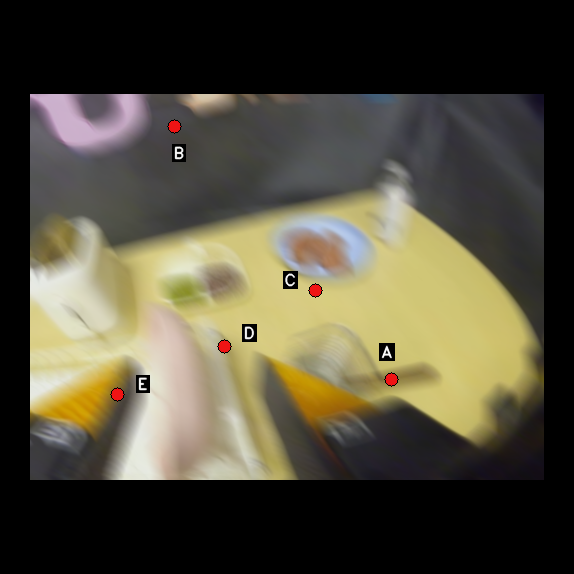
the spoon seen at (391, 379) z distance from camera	8.8 in
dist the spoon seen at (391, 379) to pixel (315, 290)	11.3 in
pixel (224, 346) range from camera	15.4 in
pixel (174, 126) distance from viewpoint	18.8 in
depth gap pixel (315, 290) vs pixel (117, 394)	15.8 in
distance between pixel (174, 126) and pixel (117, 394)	26.1 in
